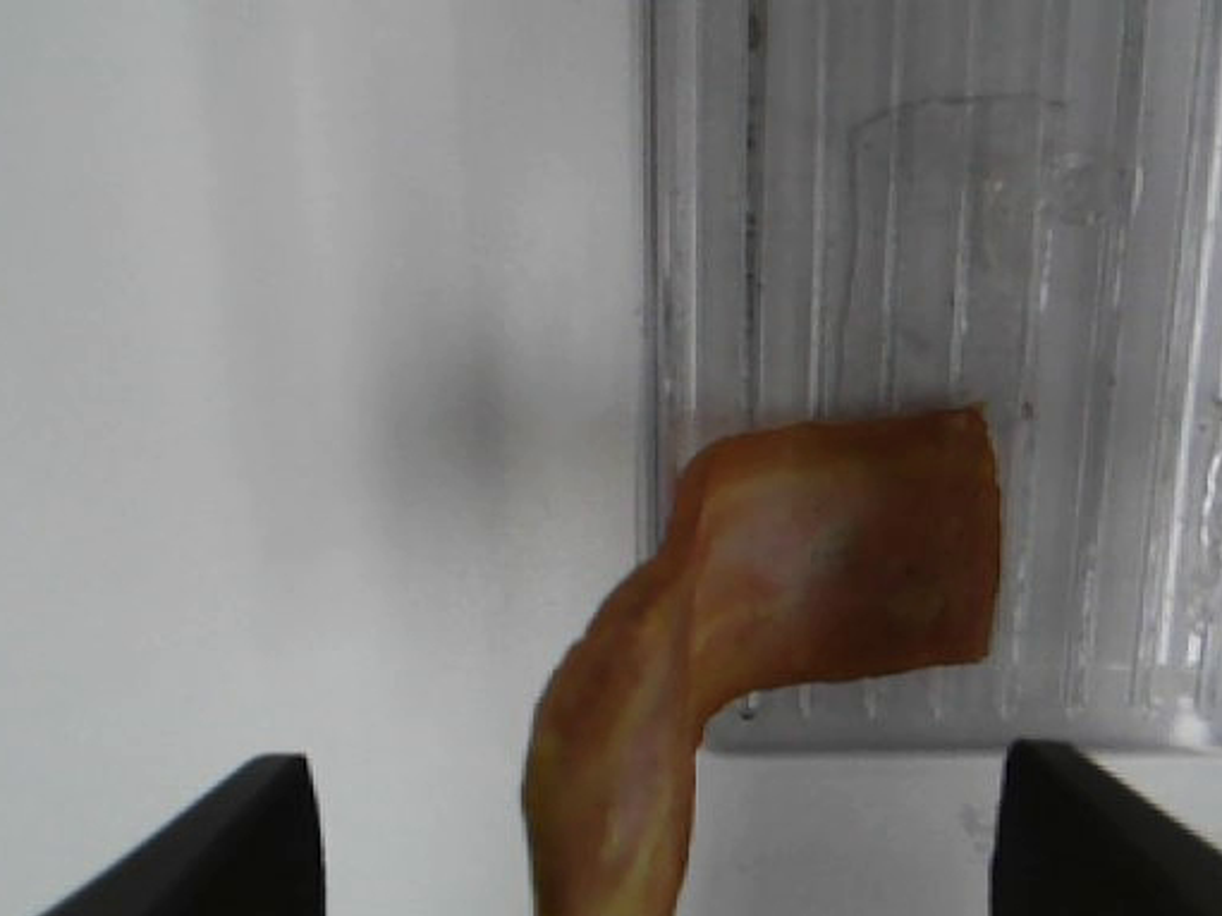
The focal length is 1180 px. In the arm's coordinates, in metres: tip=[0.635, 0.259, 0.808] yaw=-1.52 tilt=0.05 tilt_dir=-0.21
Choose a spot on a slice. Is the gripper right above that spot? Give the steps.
Slice: pixel (831, 548)
Going straight down, the gripper lands at: (651, 825)
Gap right in the picture ~ 0.030 m
Gap up in the picture ~ 0.005 m
Picture right, in the arm's axes = (cos(yaw), sin(yaw)) = (cos(-1.52), sin(-1.52)) = (0.051, -0.999)
Picture up, in the arm's axes = (-sin(yaw), cos(yaw)) = (0.999, 0.051)
Move = gap right * picture right + gap up * picture up = 0.030 * (0.051, -0.999) + 0.005 * (0.999, 0.051) = (0.007, -0.030) m
Goal = tip + move = (0.635, 0.259) + (0.007, -0.030) = (0.642, 0.229) m
Length of the move = sqrt(0.007**2 + (-0.030)**2) = 0.031 m
Lined up (within 0.02 m)? 0.031 >= 0.02, so no
